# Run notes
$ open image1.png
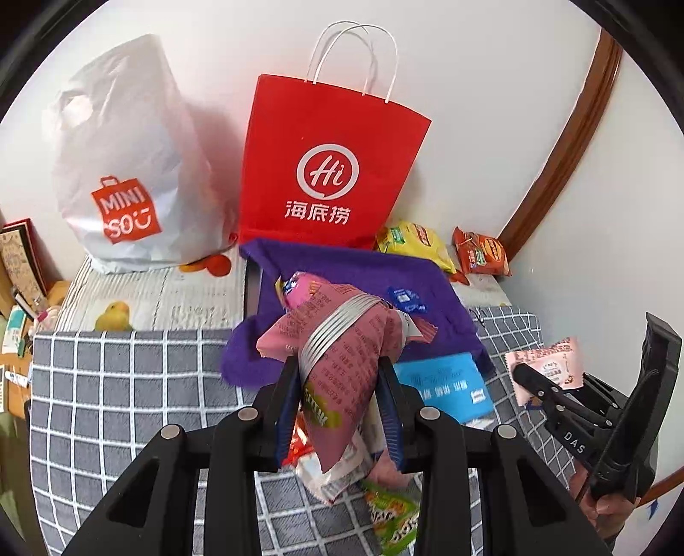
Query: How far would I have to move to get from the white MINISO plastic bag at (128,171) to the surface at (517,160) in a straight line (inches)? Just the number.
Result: 28.9
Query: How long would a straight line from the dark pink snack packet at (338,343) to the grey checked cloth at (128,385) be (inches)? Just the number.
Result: 10.3
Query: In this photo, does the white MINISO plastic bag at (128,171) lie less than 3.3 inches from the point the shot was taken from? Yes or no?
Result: no
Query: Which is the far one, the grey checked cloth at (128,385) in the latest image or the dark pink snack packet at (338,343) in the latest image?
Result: grey checked cloth
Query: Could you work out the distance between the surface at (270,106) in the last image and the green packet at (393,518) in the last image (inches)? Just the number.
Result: 18.4
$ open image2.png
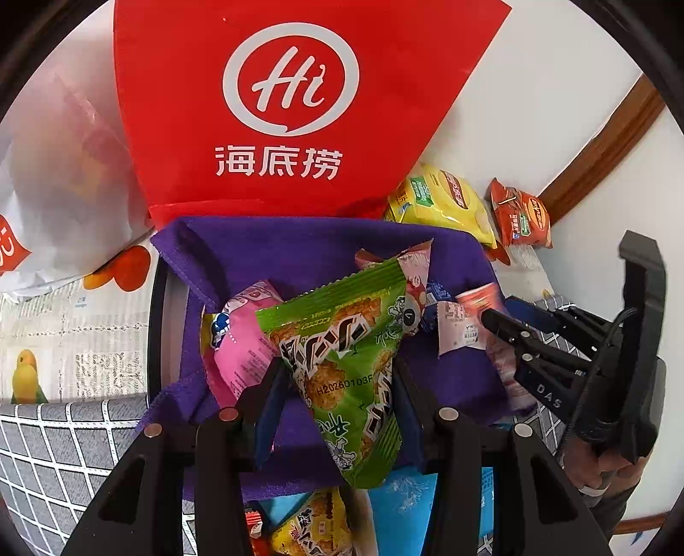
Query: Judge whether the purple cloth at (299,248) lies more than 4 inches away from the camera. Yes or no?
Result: yes
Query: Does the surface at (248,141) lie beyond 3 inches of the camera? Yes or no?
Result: yes
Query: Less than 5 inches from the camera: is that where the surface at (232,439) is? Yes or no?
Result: yes
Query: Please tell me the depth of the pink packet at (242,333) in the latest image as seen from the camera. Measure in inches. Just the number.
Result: 5.4
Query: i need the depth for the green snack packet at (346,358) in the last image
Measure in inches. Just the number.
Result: 3.9
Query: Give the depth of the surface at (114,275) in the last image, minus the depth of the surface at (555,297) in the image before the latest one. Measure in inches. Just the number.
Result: -13.1
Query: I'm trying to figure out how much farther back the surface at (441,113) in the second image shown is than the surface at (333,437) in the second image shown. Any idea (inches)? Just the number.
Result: 1.8
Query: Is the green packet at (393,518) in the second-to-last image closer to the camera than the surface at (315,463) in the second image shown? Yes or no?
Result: no
